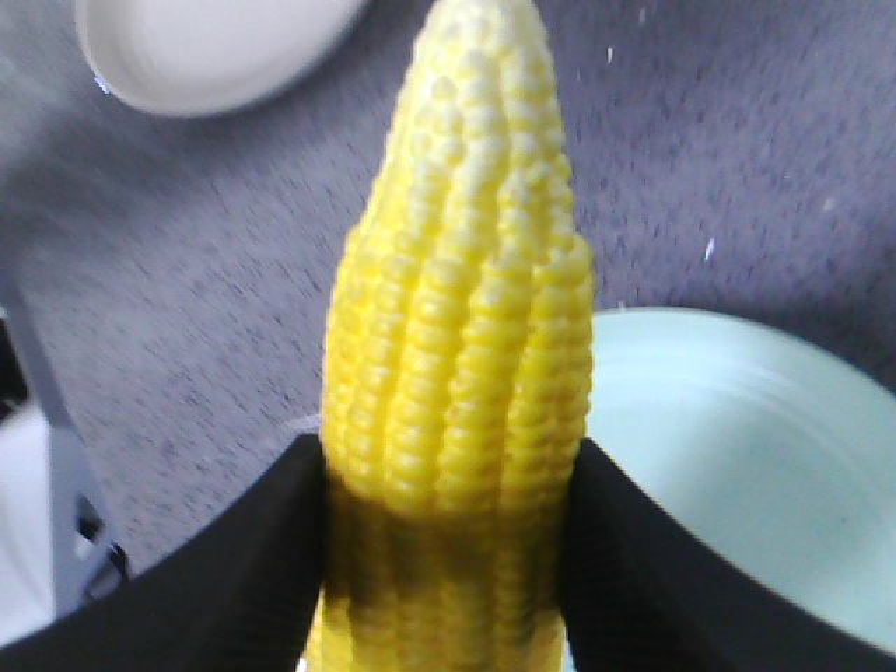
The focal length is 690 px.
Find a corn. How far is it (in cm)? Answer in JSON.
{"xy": [458, 363], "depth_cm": 9.1}
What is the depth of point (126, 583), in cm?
7.4
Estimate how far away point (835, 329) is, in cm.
24.2
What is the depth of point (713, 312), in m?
0.257
